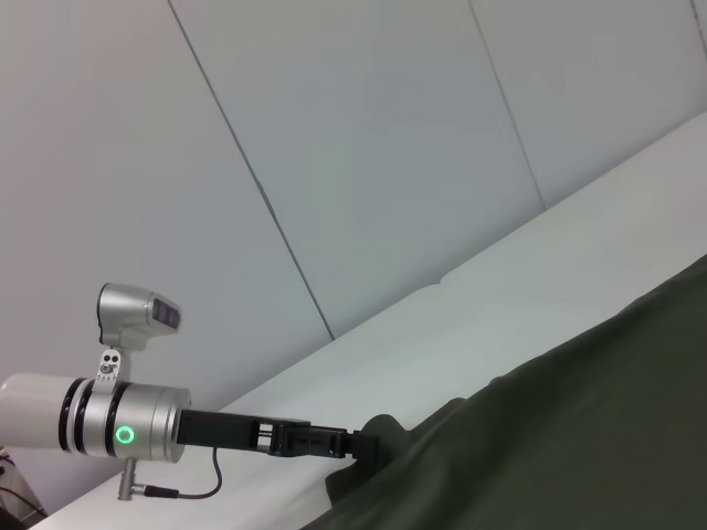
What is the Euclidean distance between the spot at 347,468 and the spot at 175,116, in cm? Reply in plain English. Measured in 3D, the distance from the spot at 347,468 to the spot at 175,116 is 46.1 centimetres.
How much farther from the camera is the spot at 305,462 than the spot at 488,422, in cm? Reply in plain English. From the camera, the spot at 305,462 is more distant than the spot at 488,422 by 9.6 centimetres.
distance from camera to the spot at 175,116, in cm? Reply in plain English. The spot at 175,116 sits 78.3 centimetres from the camera.
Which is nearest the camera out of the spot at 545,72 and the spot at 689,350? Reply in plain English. Measured from the camera, the closer of the spot at 545,72 and the spot at 689,350 is the spot at 689,350.
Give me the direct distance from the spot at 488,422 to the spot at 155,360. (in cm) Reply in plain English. The actual distance between the spot at 488,422 and the spot at 155,360 is close to 45.1 centimetres.
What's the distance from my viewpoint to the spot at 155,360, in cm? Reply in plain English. The distance from the camera to the spot at 155,360 is 80.5 centimetres.
